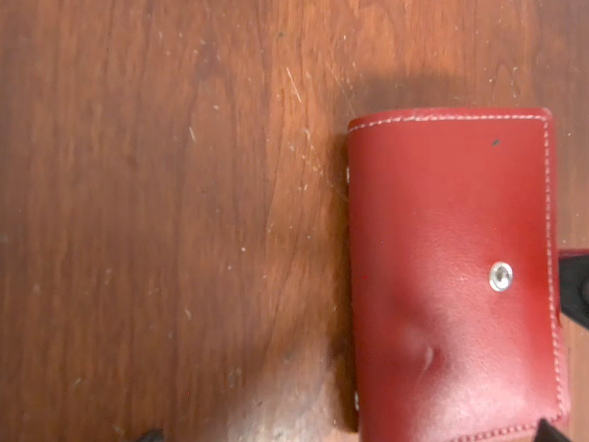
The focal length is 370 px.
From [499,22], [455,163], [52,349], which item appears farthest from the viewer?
[499,22]

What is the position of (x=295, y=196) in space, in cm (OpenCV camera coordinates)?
(0.1, -0.7, 12.2)

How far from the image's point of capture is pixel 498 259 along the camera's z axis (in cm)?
11.3

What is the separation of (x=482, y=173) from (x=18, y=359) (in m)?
0.131

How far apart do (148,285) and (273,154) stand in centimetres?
5.0

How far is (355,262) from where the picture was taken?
0.120 metres

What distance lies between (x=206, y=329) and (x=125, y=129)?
0.054 metres

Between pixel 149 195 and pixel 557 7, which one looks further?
pixel 557 7

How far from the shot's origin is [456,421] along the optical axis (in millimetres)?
109

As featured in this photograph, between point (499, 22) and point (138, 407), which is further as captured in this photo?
point (499, 22)

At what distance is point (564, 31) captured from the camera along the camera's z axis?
0.212 meters

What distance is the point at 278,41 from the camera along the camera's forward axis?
122 mm

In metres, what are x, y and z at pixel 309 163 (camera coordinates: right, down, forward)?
(0.006, -0.018, 0.125)

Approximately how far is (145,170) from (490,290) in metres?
0.108

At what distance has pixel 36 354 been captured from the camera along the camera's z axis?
9.2 cm

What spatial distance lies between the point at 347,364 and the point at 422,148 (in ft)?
0.243

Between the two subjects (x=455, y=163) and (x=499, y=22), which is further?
(x=499, y=22)

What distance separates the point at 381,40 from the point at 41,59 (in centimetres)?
10.7

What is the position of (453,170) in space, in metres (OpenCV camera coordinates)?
(0.052, -0.015, 0.113)

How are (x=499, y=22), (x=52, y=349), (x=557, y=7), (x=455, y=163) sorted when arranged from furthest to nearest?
(x=557, y=7) > (x=499, y=22) > (x=455, y=163) > (x=52, y=349)

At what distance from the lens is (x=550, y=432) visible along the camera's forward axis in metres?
0.076

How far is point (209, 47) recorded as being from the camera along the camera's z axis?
11.3 centimetres

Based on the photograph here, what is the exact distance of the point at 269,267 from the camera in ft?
0.383
